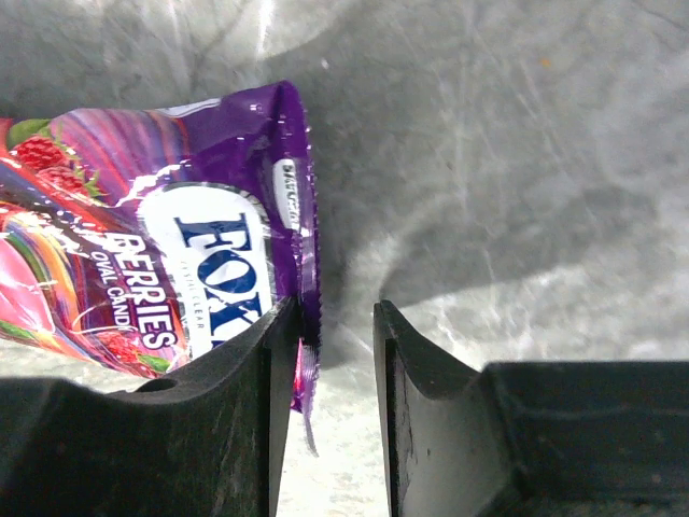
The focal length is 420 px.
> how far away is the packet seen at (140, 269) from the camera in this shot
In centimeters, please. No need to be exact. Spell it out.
thirteen centimetres
